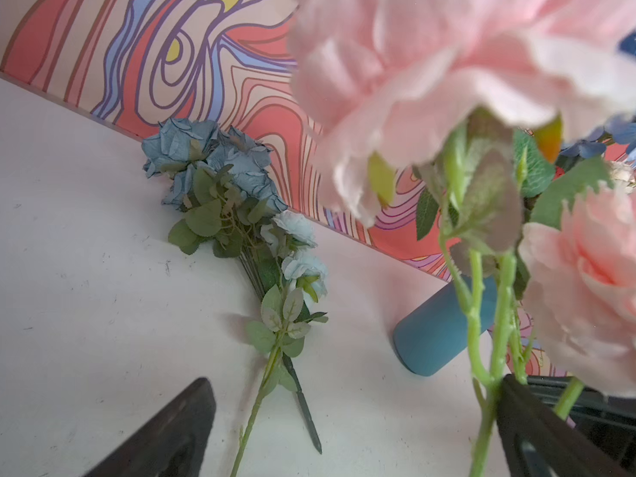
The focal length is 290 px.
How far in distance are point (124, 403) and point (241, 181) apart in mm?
251

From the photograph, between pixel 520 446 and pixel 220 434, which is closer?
pixel 520 446

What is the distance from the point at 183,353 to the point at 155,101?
0.371 meters

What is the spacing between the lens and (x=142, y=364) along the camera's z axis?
287 millimetres

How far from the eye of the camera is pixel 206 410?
9.9 centimetres

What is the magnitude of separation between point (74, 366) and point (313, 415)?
0.740ft

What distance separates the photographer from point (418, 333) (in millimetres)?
460

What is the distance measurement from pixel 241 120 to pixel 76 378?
1.299 ft

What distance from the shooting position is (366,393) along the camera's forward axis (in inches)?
15.72

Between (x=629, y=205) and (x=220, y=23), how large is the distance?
50.8 centimetres

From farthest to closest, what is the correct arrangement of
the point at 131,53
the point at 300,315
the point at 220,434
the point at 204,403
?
the point at 131,53 → the point at 300,315 → the point at 220,434 → the point at 204,403

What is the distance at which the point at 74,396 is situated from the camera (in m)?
0.250

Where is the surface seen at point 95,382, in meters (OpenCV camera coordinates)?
(-0.177, 0.108, 0.262)

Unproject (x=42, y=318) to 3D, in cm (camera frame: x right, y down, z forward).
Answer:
(-22.5, 6.1, 27.2)

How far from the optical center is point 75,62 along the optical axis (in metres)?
0.442

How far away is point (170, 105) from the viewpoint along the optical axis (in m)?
0.488

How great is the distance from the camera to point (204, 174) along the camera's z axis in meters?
0.379

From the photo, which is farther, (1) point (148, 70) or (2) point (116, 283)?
(1) point (148, 70)

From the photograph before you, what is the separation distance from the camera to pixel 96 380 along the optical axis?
0.862ft

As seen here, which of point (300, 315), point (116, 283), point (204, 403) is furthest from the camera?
point (300, 315)

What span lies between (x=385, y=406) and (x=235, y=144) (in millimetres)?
400

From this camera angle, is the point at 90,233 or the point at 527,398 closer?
the point at 527,398

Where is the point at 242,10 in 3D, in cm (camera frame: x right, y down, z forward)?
(-10.6, -30.5, 42.2)
